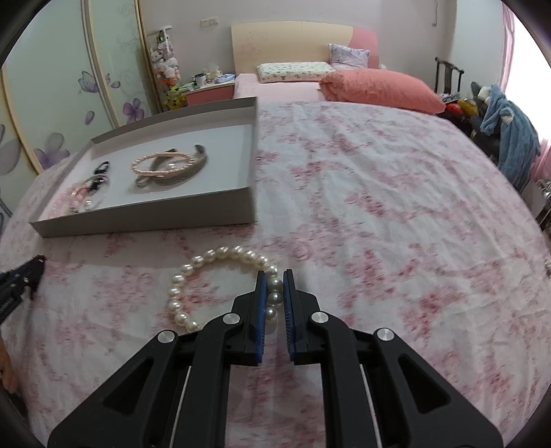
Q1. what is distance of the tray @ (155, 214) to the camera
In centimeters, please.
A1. 14.1cm.

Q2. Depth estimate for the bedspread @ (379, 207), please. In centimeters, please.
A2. 16.5cm.

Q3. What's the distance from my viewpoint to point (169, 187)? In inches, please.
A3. 7.6in.

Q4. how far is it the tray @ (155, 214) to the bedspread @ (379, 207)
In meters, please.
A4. 0.179m.

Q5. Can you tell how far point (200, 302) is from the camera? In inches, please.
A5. 4.8in.

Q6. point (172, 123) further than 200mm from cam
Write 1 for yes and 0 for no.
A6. 1

